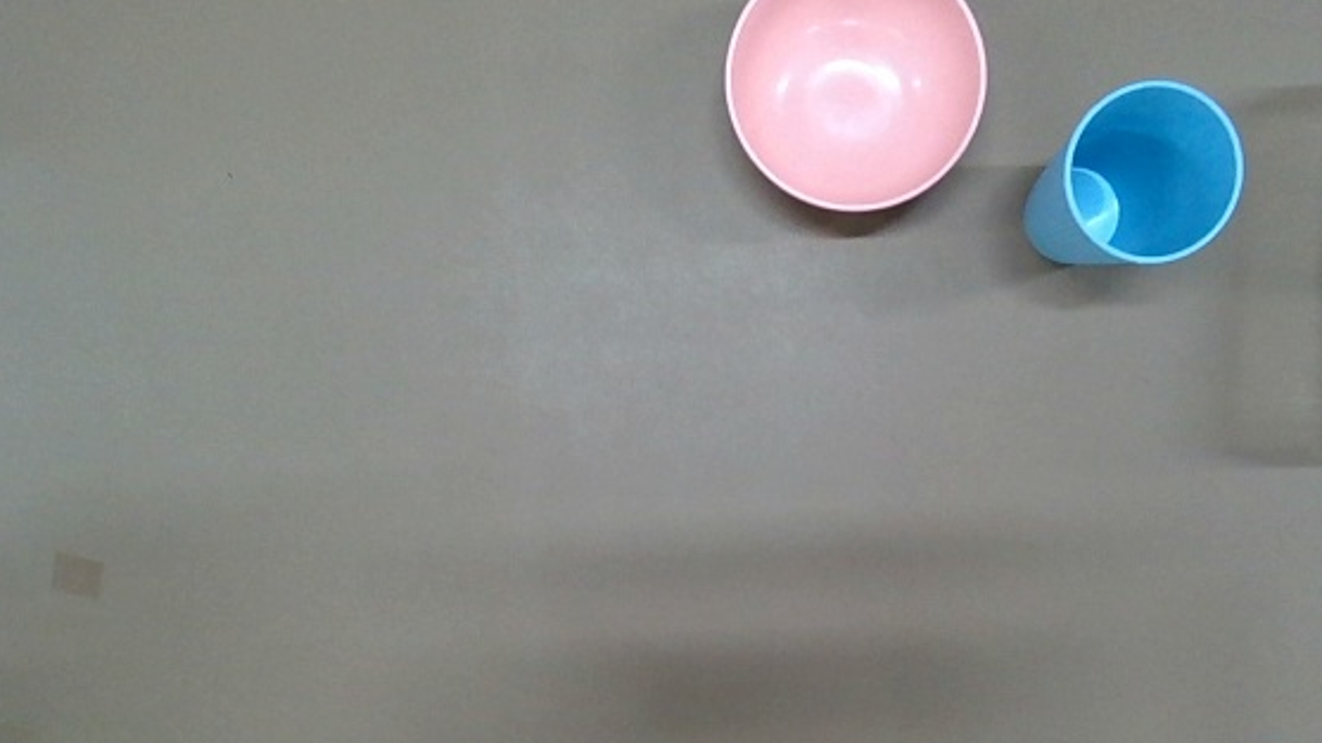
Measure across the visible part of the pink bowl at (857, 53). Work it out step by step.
Physical span ≈ 13.5 cm
Edge pixels: (727, 77), (986, 77)
Span in the image = 986 - 727 = 259 px
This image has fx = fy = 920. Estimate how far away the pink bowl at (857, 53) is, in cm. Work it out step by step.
Distance from the camera = focal length * physical span / span in the image = 920 * 13.5 / 259 = 48.0 cm
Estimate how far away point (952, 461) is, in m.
0.545
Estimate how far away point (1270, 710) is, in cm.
55.4
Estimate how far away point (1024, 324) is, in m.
0.536
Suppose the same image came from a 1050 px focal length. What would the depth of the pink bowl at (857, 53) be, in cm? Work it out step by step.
Distance from the camera = focal length * physical span / span in the image = 1050 * 13.5 / 259 = 54.7 cm
